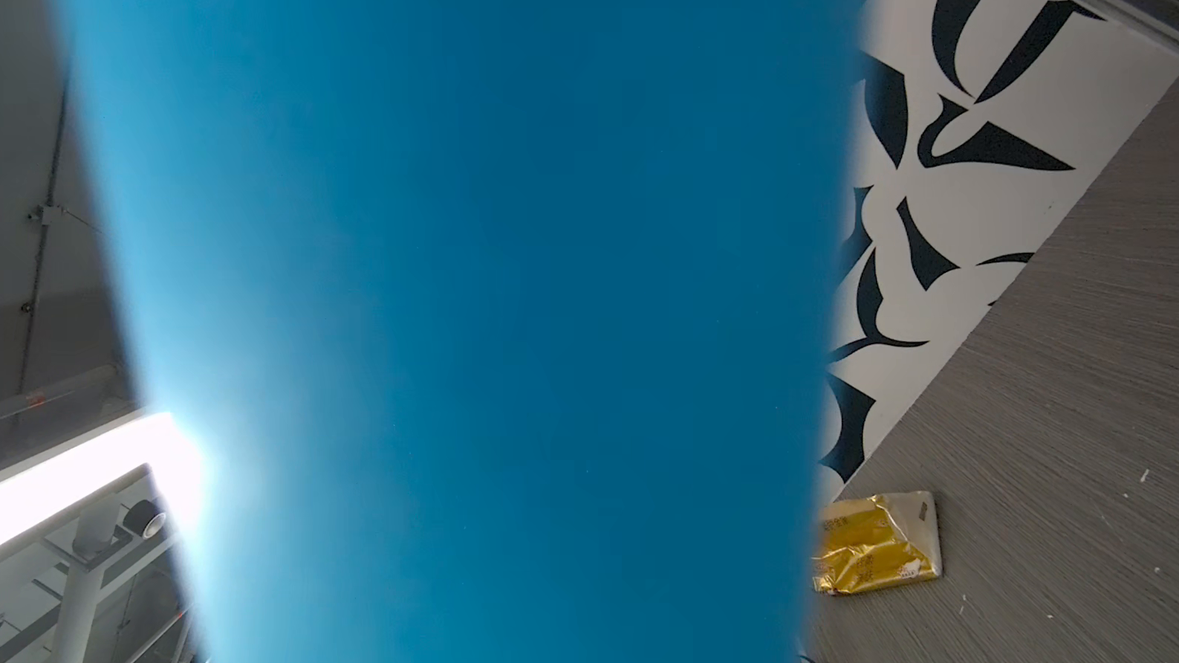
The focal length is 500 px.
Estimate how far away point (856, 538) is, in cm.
56.7
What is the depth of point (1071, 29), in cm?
54.3
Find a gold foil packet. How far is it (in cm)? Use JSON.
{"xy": [879, 547], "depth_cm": 54.6}
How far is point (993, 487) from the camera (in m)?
0.475
